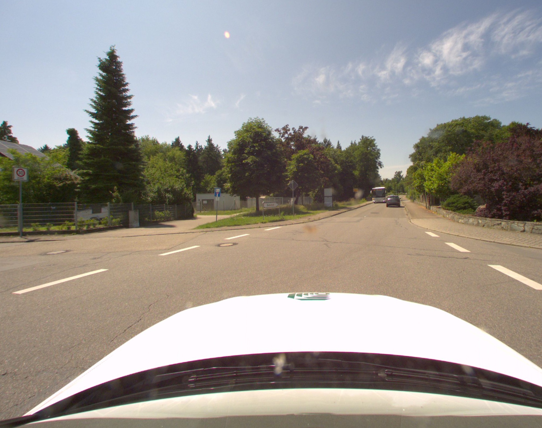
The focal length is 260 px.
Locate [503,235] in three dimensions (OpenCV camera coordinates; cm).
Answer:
(867, 82, 859)

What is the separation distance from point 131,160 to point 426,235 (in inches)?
864

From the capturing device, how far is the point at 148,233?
13.9 metres

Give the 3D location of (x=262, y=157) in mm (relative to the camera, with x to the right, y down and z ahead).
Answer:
(-623, -5341, 24521)

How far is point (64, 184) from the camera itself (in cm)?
2058

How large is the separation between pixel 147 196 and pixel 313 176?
17.1 m

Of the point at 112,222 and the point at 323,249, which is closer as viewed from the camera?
the point at 323,249

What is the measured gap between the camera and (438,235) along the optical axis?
9370 mm

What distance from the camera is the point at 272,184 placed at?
2554 cm

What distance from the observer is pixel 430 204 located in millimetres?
24923

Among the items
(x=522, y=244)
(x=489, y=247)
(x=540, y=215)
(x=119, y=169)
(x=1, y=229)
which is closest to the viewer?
(x=489, y=247)

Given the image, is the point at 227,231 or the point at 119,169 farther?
the point at 119,169

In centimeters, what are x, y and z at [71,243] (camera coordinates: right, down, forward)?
(-812, 113, 1207)

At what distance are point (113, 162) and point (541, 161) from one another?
26.2 m

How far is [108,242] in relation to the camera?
11738 mm

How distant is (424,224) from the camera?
42.4 ft

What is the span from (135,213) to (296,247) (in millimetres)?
14559

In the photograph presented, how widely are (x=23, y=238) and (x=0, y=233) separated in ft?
5.77

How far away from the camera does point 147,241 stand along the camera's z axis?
1096 centimetres

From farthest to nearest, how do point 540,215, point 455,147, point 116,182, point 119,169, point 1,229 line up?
point 455,147 → point 119,169 → point 116,182 → point 1,229 → point 540,215

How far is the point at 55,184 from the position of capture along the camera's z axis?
20.2m

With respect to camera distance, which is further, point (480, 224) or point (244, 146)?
point (244, 146)

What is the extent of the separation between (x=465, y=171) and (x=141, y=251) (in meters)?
14.9
